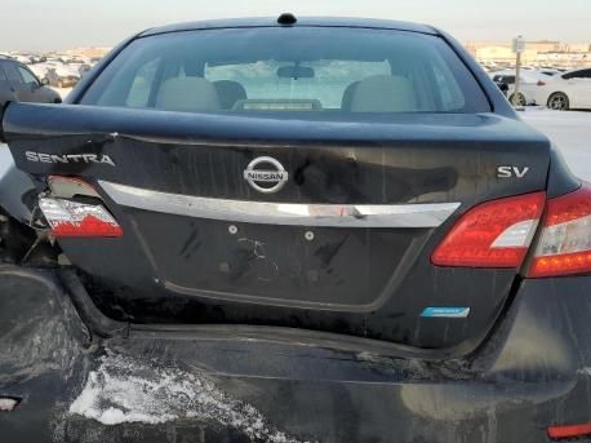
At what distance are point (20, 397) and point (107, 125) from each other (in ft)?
2.33

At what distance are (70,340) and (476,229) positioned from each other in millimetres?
1034

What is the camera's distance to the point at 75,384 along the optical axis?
1.65m

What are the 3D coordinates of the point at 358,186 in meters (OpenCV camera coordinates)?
(0.14, -0.08, 1.57)

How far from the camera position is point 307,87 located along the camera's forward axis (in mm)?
2890

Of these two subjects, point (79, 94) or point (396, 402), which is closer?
point (396, 402)

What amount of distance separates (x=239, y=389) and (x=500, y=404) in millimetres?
617

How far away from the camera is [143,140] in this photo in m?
1.64

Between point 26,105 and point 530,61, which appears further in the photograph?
point 530,61

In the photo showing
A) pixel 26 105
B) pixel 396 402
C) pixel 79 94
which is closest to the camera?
pixel 396 402

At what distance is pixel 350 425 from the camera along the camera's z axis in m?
1.58

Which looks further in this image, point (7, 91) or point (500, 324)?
point (7, 91)

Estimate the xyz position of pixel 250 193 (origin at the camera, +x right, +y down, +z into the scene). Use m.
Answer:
(-0.10, -0.07, 1.59)

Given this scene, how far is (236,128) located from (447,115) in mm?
771

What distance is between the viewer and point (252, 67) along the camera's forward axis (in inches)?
109

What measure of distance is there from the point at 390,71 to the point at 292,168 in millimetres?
1193

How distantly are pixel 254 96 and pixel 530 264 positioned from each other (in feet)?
5.16

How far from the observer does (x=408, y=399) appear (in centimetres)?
157

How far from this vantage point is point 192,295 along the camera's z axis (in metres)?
1.71

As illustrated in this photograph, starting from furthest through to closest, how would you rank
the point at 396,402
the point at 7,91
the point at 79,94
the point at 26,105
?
1. the point at 7,91
2. the point at 79,94
3. the point at 26,105
4. the point at 396,402

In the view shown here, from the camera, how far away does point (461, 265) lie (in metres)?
1.62

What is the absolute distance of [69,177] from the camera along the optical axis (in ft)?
5.65

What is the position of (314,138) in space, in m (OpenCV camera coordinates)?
(0.04, -0.19, 1.59)
